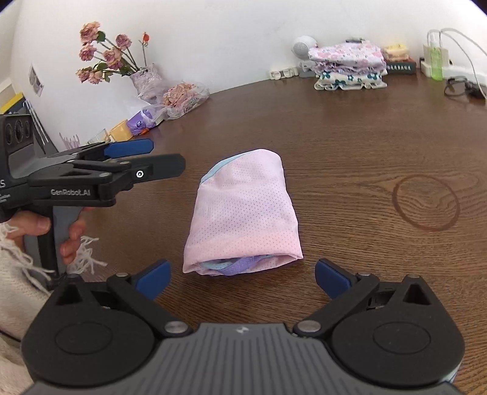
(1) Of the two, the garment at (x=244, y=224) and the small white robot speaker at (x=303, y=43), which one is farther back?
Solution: Farther: the small white robot speaker
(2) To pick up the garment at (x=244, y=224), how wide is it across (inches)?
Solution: It measures about 3.9 inches.
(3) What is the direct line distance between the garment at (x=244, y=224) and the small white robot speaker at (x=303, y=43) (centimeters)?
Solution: 60.6 centimeters
